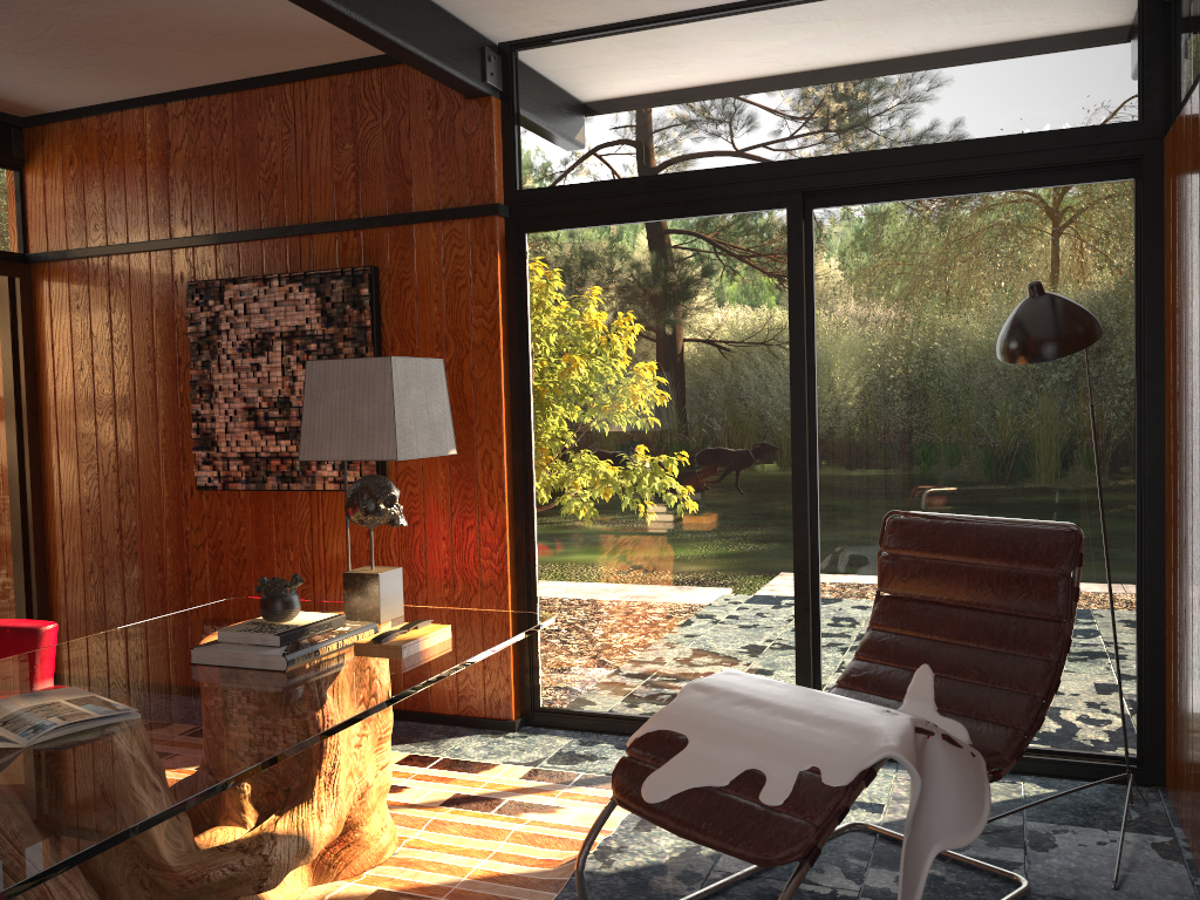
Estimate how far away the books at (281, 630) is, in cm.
259.5
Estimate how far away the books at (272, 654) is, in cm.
258.7
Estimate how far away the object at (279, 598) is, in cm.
260.6
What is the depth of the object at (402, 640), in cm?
259.0
